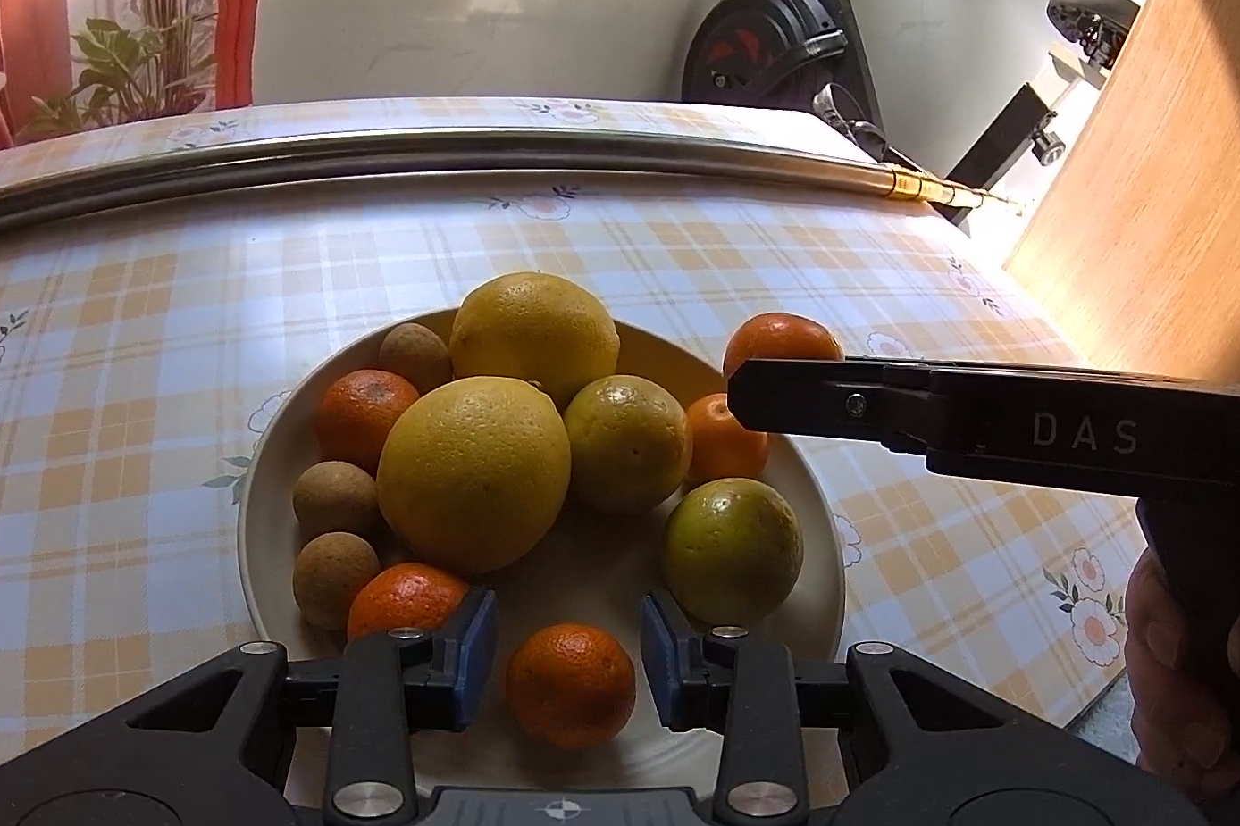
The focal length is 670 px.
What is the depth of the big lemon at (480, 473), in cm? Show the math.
True size: about 5.3 cm
Edge pixels: (385, 446), (564, 498)
Apparent size = sqrt((564 - 385)^2 + (498 - 446)^2) = 186 px
Depth = focal length * true size / apparent size = 670 * 5.3 / 186 = 19.1 cm
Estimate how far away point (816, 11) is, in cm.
100.5
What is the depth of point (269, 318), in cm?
27.6
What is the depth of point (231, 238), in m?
0.31
